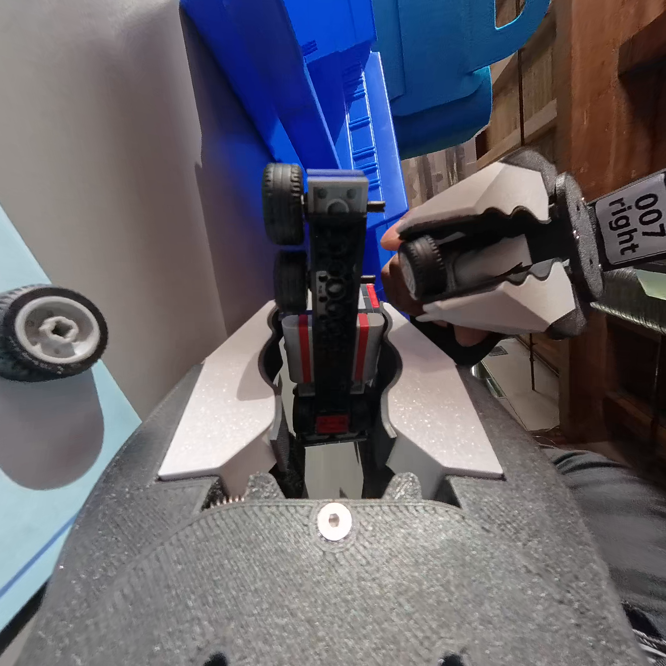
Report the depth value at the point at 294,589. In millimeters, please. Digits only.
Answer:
43
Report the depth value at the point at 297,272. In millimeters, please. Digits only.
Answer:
87
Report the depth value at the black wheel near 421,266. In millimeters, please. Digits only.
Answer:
86
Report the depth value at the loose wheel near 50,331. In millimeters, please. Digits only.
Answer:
59
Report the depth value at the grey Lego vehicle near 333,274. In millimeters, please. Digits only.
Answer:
85
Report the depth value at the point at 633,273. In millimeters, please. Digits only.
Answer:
1995
